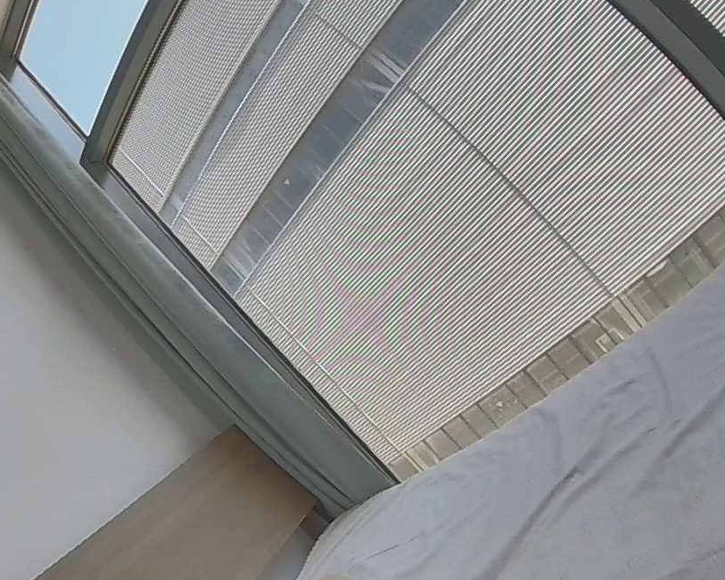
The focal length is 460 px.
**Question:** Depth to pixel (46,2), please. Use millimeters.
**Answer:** around 1640 millimeters

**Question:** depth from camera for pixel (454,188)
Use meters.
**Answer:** around 1.204 meters

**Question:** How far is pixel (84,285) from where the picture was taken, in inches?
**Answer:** around 61.1 inches

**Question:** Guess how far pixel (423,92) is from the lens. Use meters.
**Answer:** around 1.180 meters

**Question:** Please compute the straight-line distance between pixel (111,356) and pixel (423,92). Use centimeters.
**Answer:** around 128.4 centimeters

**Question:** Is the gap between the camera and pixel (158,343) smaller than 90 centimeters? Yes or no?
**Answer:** no

